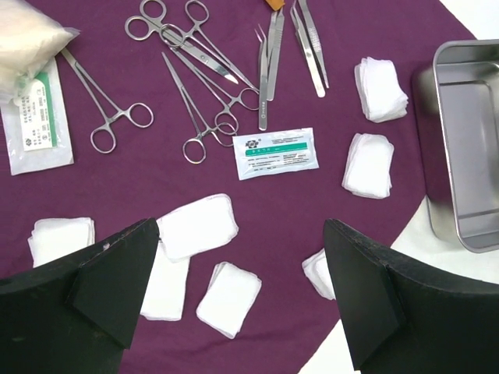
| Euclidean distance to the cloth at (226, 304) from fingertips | 205 millimetres. |
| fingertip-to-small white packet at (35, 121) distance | 276 millimetres. |
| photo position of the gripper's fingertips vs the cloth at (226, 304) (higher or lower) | Higher. |
